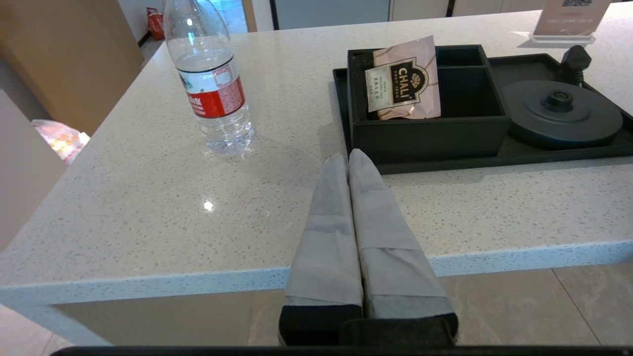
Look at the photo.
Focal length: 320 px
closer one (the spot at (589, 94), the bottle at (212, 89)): the bottle at (212, 89)
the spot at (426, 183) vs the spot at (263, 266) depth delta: 0.056 m
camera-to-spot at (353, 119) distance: 0.338 m
